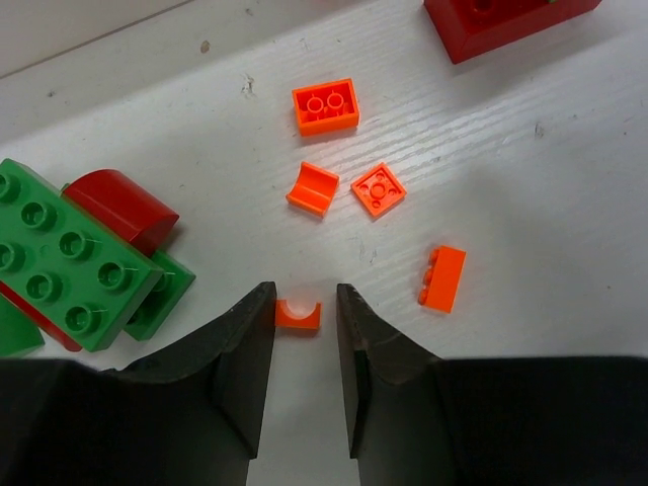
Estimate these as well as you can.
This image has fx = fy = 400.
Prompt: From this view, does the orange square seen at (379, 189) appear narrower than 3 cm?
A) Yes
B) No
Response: A

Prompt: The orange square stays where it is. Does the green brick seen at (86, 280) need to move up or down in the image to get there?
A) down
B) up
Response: B

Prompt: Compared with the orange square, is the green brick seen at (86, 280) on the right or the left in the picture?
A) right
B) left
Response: B

